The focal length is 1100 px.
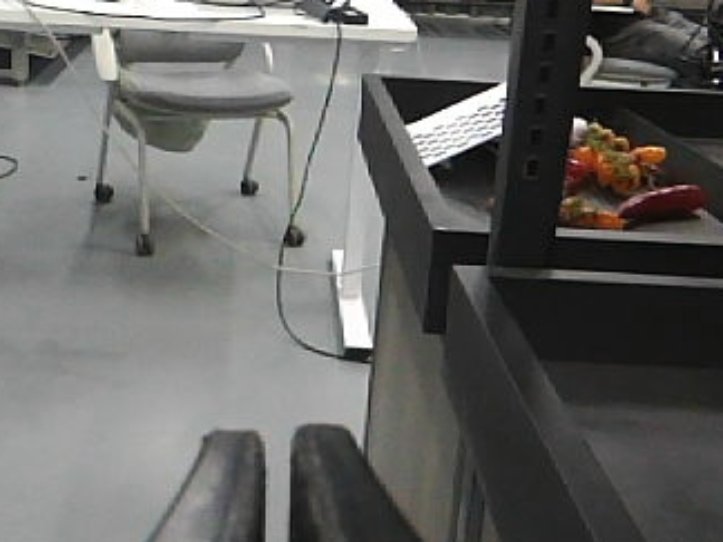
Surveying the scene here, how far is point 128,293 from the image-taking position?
9.136ft

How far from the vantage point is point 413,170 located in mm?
1222

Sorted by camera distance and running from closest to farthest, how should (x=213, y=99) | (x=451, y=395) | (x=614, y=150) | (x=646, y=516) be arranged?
(x=646, y=516) → (x=451, y=395) → (x=614, y=150) → (x=213, y=99)

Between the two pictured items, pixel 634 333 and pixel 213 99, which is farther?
pixel 213 99

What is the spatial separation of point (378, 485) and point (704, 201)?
132.1cm

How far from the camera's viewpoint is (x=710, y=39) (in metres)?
2.116

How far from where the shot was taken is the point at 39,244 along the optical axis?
3.066 m

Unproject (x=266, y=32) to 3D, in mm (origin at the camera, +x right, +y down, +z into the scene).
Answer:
(-201, -502, 2294)

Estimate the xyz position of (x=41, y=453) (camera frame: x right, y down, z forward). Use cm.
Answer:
(-59.0, 33.7, 200.5)

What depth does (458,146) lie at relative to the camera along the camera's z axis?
1.433 meters

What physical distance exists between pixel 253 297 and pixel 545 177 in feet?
6.439

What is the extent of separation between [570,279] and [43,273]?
219.1 cm

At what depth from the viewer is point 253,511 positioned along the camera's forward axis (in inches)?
3.87

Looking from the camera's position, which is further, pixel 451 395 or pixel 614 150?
pixel 614 150

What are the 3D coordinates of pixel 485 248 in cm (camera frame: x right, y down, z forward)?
(11.0, -2.1, 101.3)

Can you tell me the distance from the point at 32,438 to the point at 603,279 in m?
1.437

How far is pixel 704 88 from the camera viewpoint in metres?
2.114

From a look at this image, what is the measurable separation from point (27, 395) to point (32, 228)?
1.083 metres

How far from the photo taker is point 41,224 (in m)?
3.234

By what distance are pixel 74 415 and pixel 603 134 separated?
119.6 centimetres

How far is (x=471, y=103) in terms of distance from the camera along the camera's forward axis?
1.562m

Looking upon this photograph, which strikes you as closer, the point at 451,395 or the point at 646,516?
the point at 646,516

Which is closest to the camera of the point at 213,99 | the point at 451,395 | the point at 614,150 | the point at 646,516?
the point at 646,516
